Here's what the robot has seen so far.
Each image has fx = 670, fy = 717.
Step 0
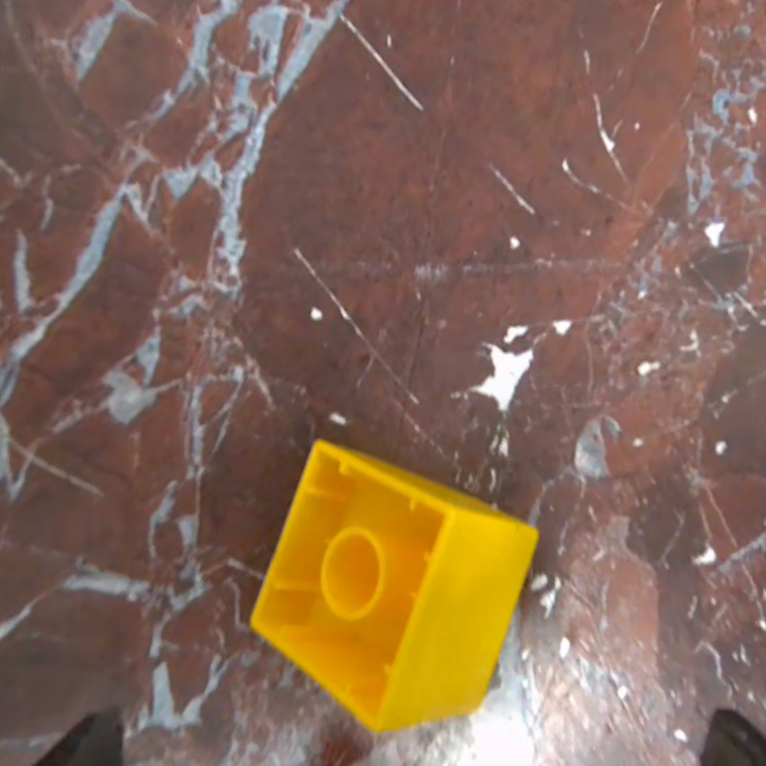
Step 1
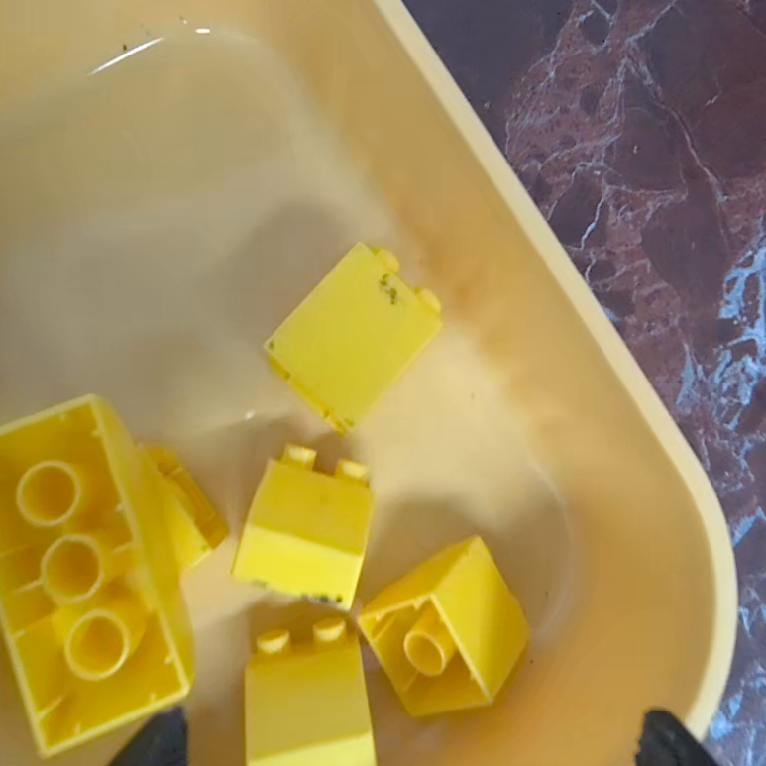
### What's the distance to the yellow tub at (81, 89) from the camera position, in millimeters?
Somewhere near 204 mm.

